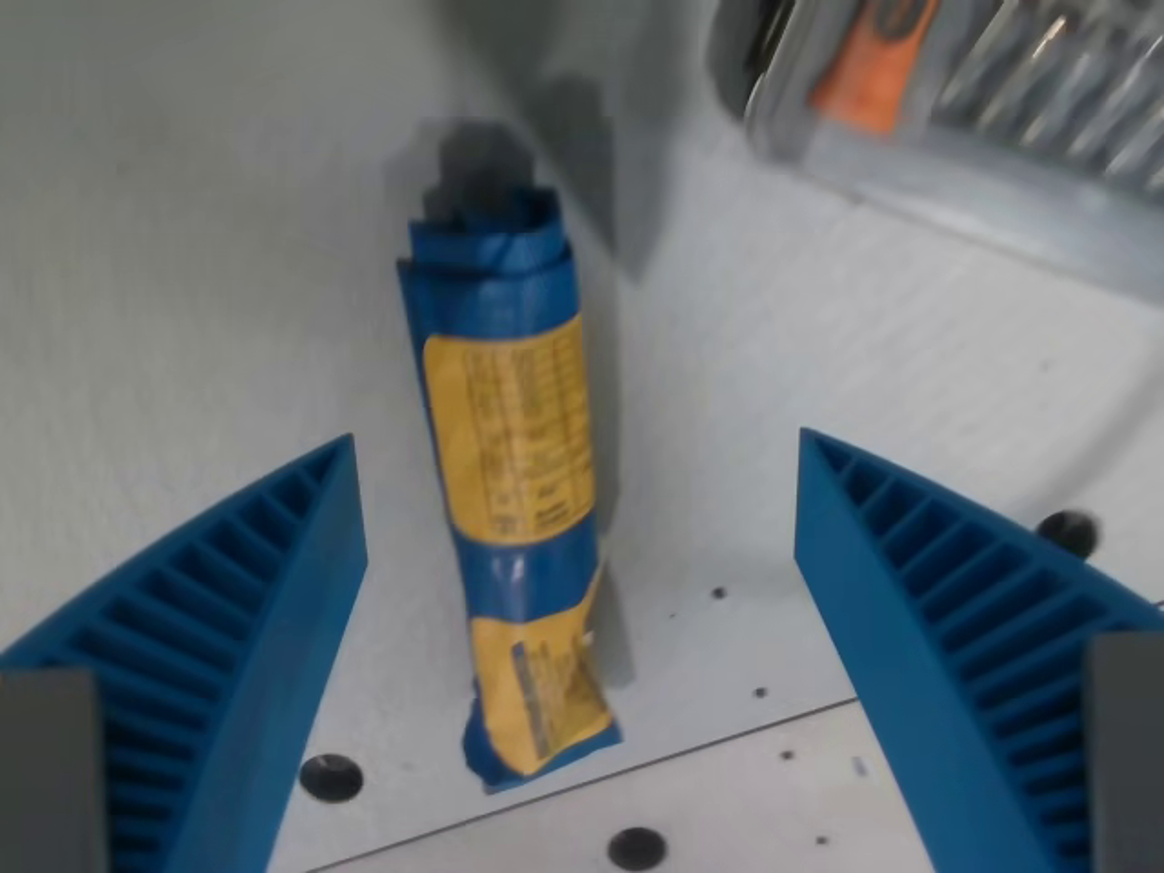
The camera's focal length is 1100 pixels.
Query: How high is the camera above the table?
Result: 24.0 centimetres
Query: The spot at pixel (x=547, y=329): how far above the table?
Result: 3.3 centimetres
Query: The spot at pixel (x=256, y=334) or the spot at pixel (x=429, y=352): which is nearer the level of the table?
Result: The spot at pixel (x=256, y=334)
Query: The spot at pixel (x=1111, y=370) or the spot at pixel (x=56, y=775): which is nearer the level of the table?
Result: The spot at pixel (x=1111, y=370)
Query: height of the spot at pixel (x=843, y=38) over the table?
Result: 1.9 centimetres
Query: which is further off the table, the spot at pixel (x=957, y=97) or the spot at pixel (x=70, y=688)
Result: The spot at pixel (x=70, y=688)
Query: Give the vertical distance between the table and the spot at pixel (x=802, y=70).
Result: 1.8 centimetres
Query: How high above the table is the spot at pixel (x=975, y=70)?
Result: 1.8 centimetres
